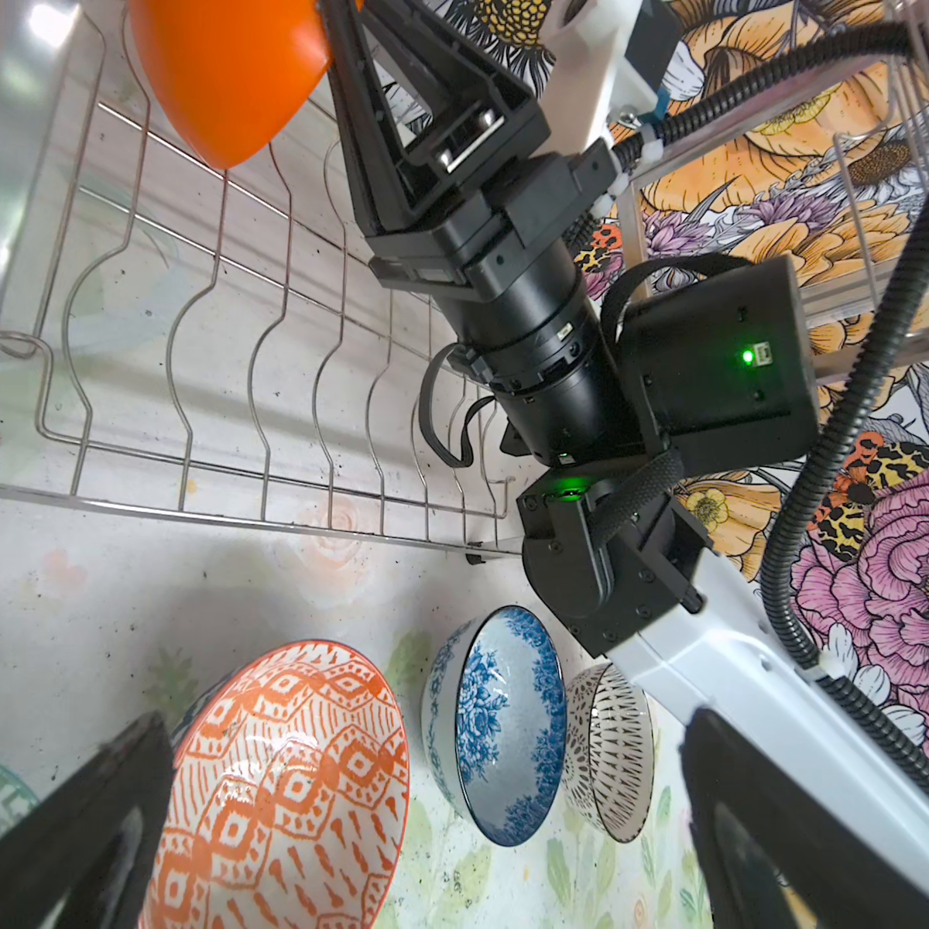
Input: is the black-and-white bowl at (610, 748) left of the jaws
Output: no
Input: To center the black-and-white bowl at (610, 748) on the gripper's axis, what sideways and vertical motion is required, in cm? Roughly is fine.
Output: right: 15cm, down: 32cm
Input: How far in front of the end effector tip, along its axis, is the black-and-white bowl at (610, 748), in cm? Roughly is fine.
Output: 22cm
